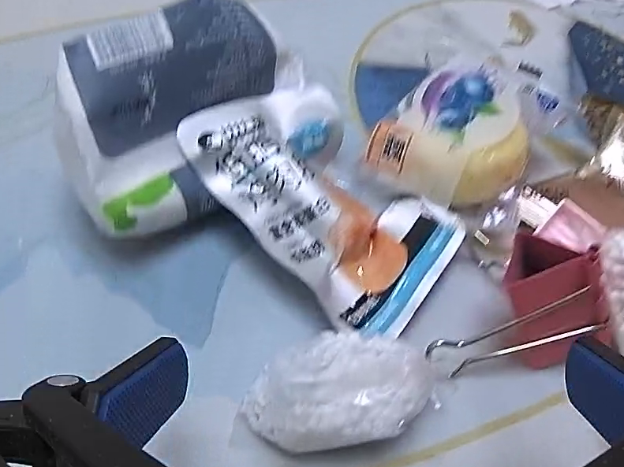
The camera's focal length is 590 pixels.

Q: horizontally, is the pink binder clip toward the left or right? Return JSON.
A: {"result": "right"}
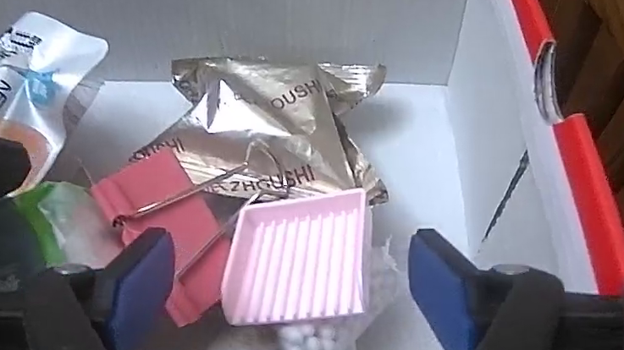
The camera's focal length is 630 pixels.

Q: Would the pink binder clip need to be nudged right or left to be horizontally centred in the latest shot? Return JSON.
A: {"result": "right"}
